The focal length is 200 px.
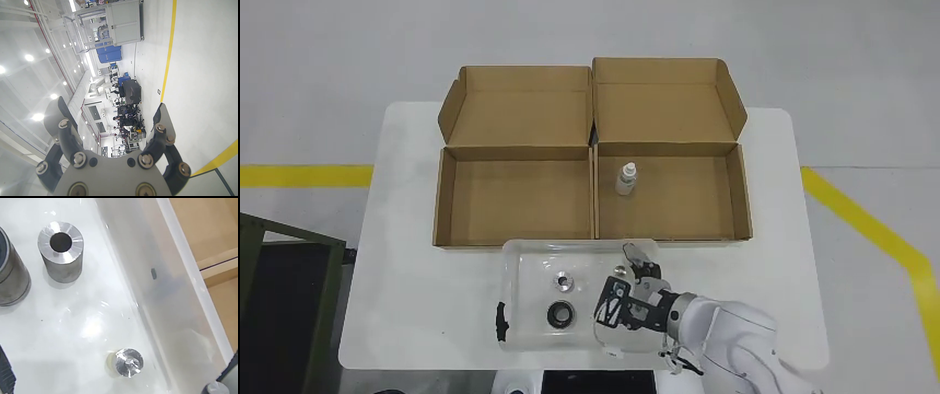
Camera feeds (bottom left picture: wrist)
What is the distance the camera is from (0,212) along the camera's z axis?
0.753ft

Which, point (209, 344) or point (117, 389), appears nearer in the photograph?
point (209, 344)

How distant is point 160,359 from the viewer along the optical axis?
0.714 feet

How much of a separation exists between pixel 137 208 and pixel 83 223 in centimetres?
8.7

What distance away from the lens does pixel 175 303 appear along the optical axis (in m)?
0.17

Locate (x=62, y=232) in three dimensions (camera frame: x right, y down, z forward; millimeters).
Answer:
(-49, -54, 181)

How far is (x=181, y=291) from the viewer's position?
15.4 cm

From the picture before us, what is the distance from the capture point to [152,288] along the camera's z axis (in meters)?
0.20

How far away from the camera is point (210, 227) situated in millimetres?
273

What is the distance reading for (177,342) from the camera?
0.18m

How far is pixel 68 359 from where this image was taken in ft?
0.66

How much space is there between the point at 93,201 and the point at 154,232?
0.393 feet

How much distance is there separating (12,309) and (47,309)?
3.5cm

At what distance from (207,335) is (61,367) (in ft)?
0.47

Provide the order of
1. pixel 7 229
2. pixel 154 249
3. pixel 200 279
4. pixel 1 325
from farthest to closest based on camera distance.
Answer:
pixel 7 229 → pixel 1 325 → pixel 154 249 → pixel 200 279

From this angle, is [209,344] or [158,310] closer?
[209,344]

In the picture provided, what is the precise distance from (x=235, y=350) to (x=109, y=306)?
0.16 meters

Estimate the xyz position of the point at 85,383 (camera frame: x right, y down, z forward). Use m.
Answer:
(-0.036, 0.091, 0.199)

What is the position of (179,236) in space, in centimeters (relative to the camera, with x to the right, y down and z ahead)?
(4.0, -4.0, 14.6)

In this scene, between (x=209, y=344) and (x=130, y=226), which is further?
(x=130, y=226)

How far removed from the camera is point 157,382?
21.2cm

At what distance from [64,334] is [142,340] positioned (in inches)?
3.34

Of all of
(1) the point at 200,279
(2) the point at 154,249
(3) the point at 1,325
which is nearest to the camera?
(1) the point at 200,279
